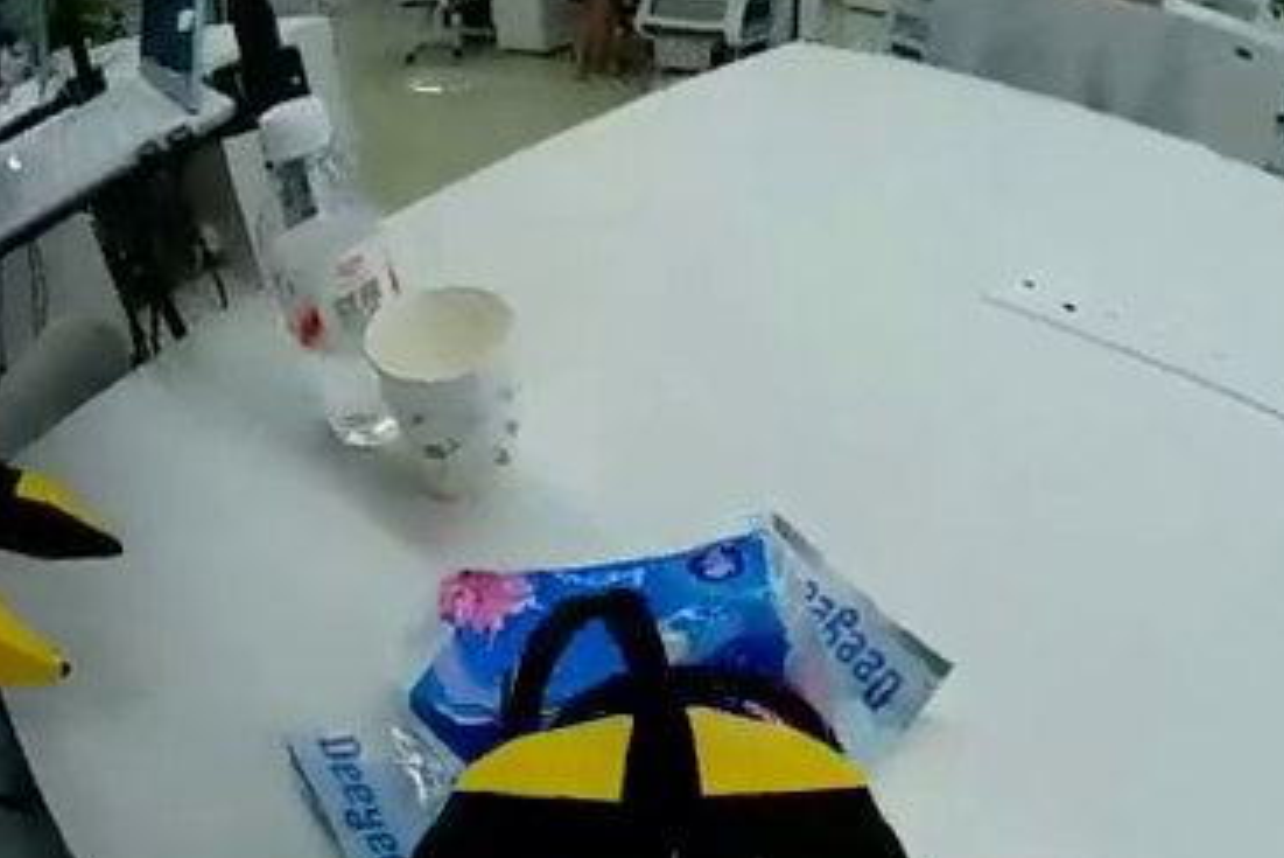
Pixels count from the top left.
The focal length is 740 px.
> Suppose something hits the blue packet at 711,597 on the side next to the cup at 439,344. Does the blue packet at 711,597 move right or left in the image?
right
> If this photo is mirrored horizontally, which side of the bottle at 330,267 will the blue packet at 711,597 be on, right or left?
left
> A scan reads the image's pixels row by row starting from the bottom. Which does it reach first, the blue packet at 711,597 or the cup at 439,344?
the blue packet
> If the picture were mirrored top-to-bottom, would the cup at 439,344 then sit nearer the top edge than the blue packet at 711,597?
no
